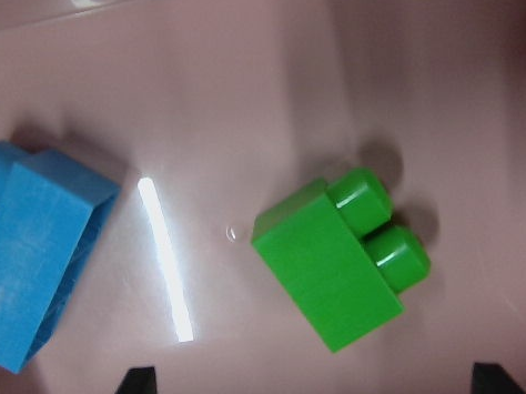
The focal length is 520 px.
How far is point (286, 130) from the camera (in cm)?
23.9
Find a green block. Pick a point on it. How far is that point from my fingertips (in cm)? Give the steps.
Where the fingertips would meet: pixel (310, 375), depth ≈ 16.0 cm
Green block: pixel (329, 242), depth ≈ 21.8 cm
Ahead = object depth - fingertip depth = 21.8 - 16.0 = 5.8 cm
Right of the fingertips ≈ 1.2 cm
Down from the fingertips ≈ -3.5 cm
Distance = √(ahead² + right² + down²) = √(5.8² + 1.2² + (-3.5)²) = 6.9 cm
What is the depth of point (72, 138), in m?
0.245
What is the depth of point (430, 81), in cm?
23.0
